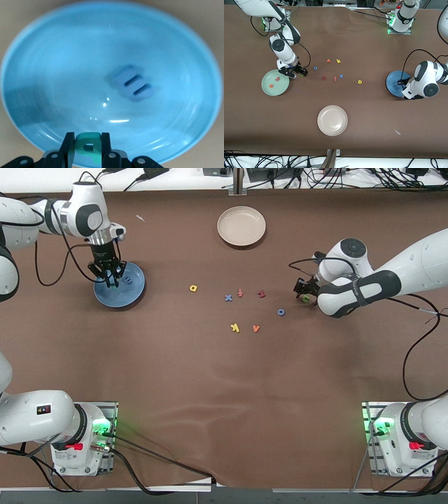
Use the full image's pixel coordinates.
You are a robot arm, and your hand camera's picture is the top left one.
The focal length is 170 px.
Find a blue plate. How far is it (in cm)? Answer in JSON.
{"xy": [66, 58], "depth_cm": 15.4}
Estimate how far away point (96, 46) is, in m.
0.146
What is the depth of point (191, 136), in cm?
17.0
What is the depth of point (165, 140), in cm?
18.9
